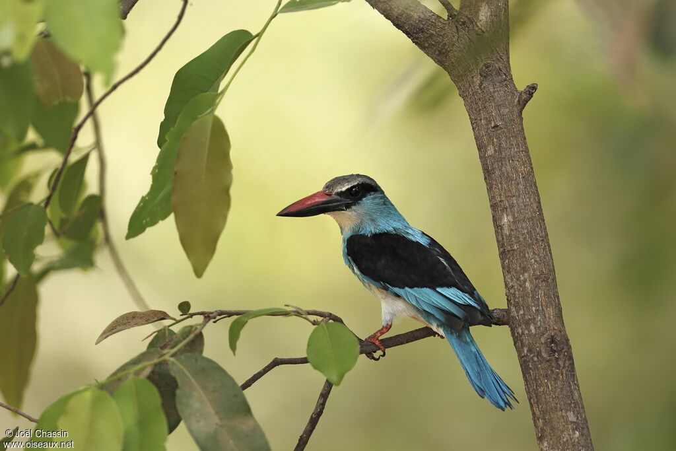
### Please tell me the depth of the bird at (406, 273) as seen from the camera. Report lengths in centimeters.
69.4 cm.

### Pixel (527, 240): more than 90 cm from the lens or not?
No.

### what is distance of pixel (440, 30) to the camera
Report lengths in centimeters.
54.0 cm.

### I need the actual distance from the bird at (406, 273) to pixel (516, 141), not the on-screen one. Report lengths in centimeters.
17.4 cm.

### Estimate depth: pixel (419, 26). Report lengths in centimeters.
54.2 cm.

### What depth does the camera see pixel (516, 141) at, in centimeters?
54.1 cm.

### Measure the straight-line distance from pixel (440, 30) to pixel (419, 26). Report lengths in centimeters.
1.1 cm.

